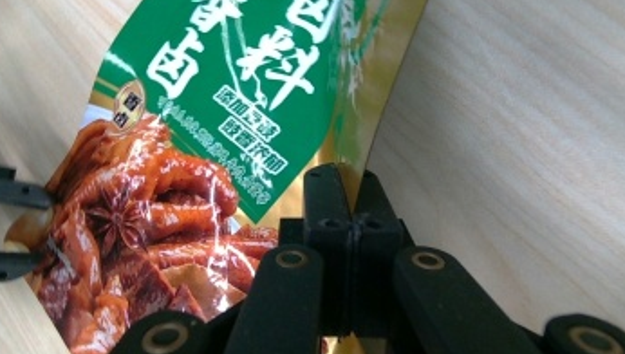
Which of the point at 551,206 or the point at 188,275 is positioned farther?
the point at 188,275

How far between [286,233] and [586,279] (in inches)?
3.26

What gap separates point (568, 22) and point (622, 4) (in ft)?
0.044

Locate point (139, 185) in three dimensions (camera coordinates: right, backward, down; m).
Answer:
(-0.065, -0.144, 0.003)

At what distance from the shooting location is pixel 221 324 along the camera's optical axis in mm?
63

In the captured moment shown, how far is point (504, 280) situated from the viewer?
0.375ft

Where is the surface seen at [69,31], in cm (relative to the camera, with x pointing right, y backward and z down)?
(-11.8, -18.3, -7.1)

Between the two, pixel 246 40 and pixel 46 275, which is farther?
pixel 46 275

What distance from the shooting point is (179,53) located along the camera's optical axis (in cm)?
14.7

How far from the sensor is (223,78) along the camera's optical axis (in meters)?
0.141

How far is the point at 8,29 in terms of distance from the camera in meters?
0.198

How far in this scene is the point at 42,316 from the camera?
0.558 ft

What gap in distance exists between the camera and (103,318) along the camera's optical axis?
0.482 ft

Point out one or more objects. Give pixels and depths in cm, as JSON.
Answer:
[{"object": "packet", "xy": [232, 65], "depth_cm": 14.1}]

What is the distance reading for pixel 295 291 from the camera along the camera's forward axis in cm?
6.3

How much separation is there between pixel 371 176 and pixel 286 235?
3.4 cm

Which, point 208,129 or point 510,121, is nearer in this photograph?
point 510,121
